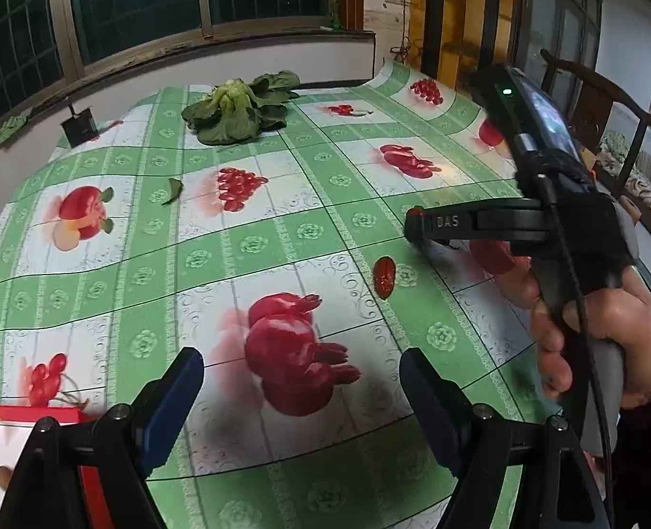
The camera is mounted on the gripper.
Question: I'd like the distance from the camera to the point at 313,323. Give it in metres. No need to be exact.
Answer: 0.19 m

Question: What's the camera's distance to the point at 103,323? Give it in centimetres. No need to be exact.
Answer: 18 cm

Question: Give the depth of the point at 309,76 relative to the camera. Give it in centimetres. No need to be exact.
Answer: 116 cm

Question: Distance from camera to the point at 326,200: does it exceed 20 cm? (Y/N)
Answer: Y

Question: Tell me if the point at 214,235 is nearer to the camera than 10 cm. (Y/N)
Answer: N

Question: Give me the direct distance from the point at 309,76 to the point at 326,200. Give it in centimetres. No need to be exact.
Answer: 119 cm

